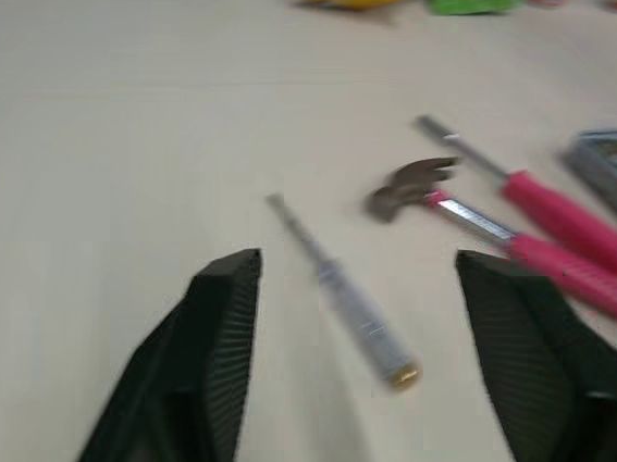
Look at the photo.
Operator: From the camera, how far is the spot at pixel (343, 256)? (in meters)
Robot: It's roughly 0.212 meters from the lens.
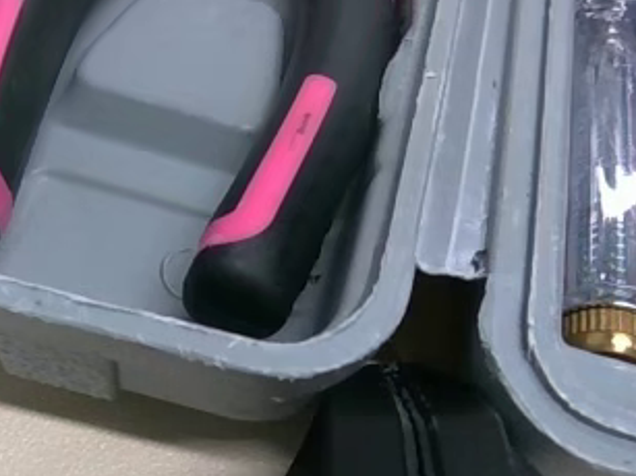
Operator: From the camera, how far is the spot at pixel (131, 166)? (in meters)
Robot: It's roughly 0.106 meters from the lens.
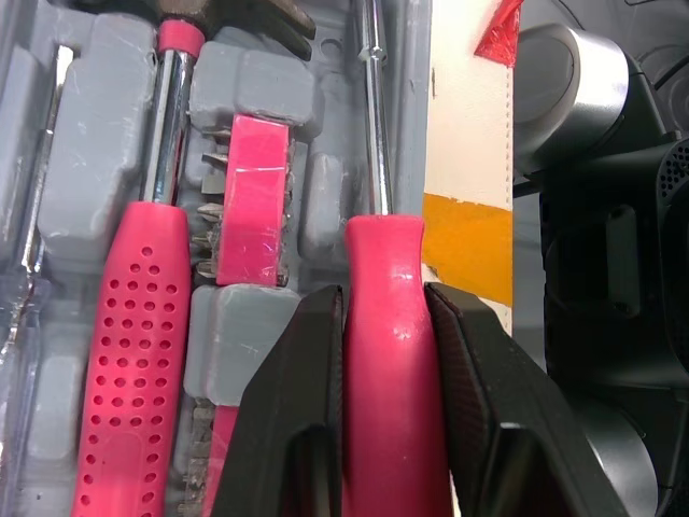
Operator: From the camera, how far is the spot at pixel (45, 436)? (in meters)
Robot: It's roughly 0.098 meters from the lens.
